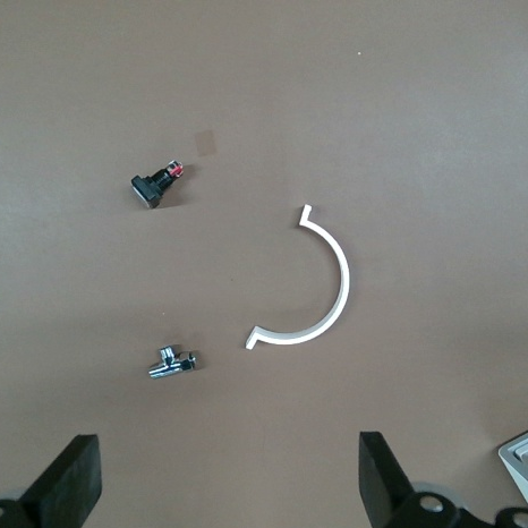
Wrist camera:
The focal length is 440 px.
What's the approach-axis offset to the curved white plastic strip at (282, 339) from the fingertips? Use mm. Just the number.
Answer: 391
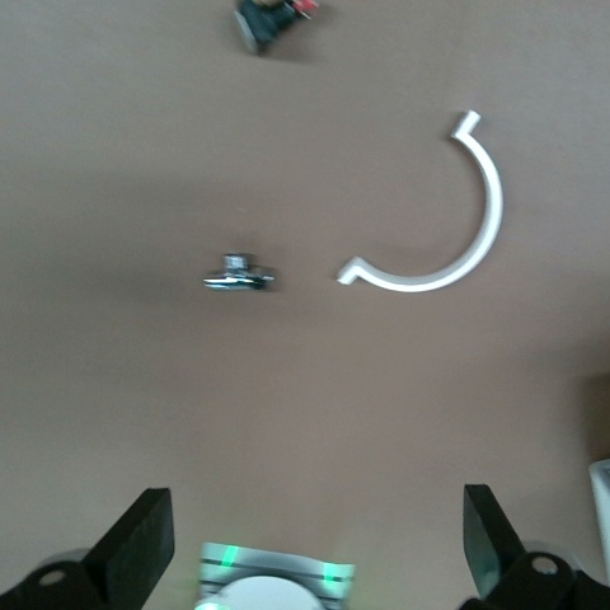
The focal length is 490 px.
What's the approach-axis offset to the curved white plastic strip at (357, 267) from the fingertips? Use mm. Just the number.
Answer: 325
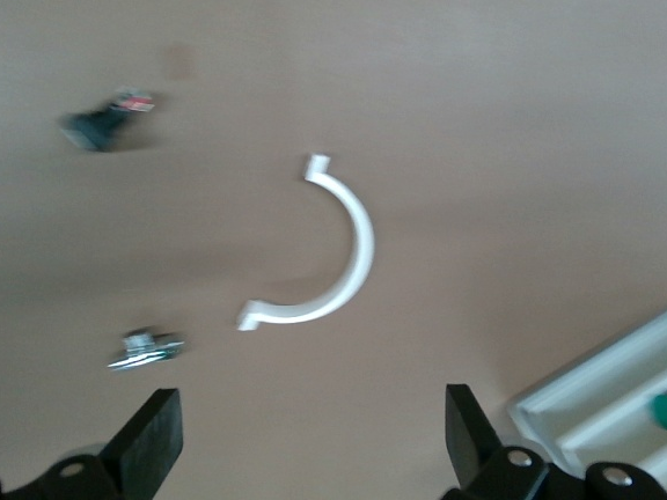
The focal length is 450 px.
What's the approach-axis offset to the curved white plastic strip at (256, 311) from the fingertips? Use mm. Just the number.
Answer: 298
